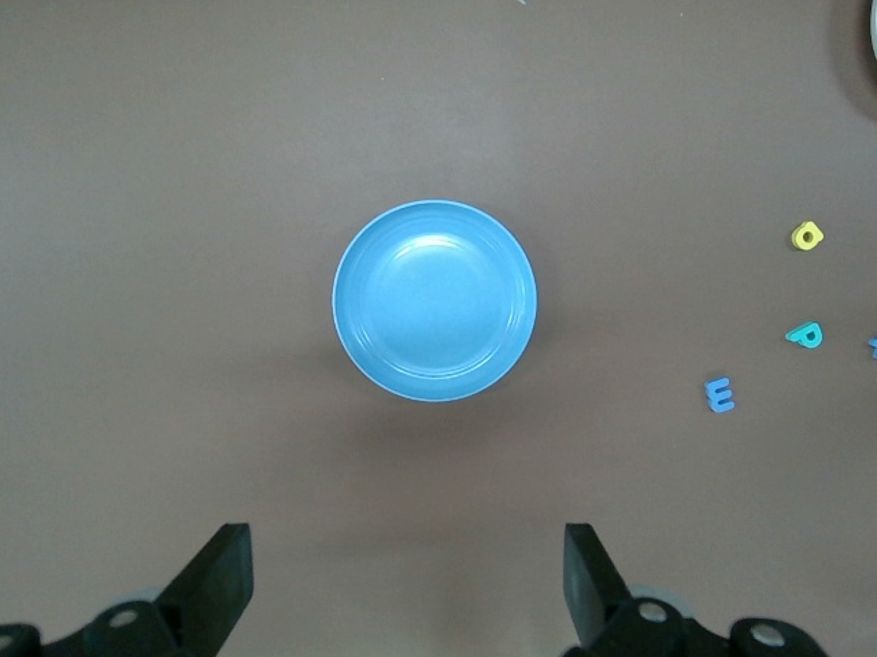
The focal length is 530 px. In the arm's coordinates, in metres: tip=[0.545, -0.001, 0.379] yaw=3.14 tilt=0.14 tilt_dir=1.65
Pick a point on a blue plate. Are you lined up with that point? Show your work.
Blue plate: pixel (433, 294)
Spot straight below the gripper: (427, 311)
Gap right in the image ≈ 0.006 m
Gap up in the image ≈ 0.016 m
Image right, in the arm's axes = (cos(yaw), sin(yaw)) = (cos(3.14), sin(3.14)) = (-1.000, 0.002)
Image up, in the arm's axes = (-sin(yaw), cos(yaw)) = (-0.002, -1.000)
Move = gap right × image right + gap up × image up = 0.006 × (-1.000, 0.002) + 0.016 × (-0.002, -1.000) = (-0.006, -0.016) m
New position = tip + move = (0.545, -0.001) + (-0.006, -0.016) = (0.539, -0.017) m
Distance to move = √((-0.006)² + (-0.016)²) = 0.017 m
Lined up (within 0.02 m)? 0.017 < 0.02, so yes
